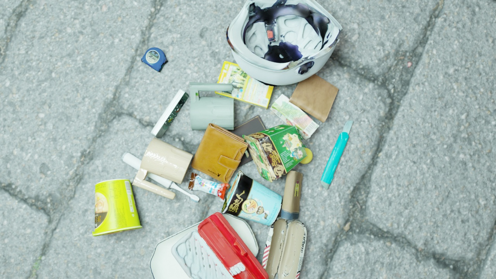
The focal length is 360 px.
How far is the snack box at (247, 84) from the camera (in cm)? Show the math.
Endpoints: (219, 76), (272, 92)
True span ≈ 14.1 cm
Apparent span = sqrt((272 - 219)^2 + (92 - 76)^2) = 55 px
Depth = focal length * true span / apparent span = 360 * 14.1 / 55 = 92.3 cm
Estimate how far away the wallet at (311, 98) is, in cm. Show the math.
Endpoints: (297, 84), (331, 106)
True span ≈ 10.0 cm
Apparent span = sqrt((331 - 297)^2 + (106 - 84)^2) = 40 px
Depth = focal length * true span / apparent span = 360 * 10.0 / 40 = 90.0 cm
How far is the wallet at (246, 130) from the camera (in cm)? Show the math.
Endpoints: (258, 115), (239, 166)
True span ≈ 13.8 cm
Apparent span = sqrt((258 - 239)^2 + (166 - 115)^2) = 54 px
Depth = focal length * true span / apparent span = 360 * 13.8 / 54 = 92.0 cm
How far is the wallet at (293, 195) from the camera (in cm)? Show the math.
Endpoints: (296, 171), (288, 219)
True span ≈ 11.8 cm
Apparent span = sqrt((296 - 288)^2 + (219 - 171)^2) = 49 px
Depth = focal length * true span / apparent span = 360 * 11.8 / 49 = 86.7 cm
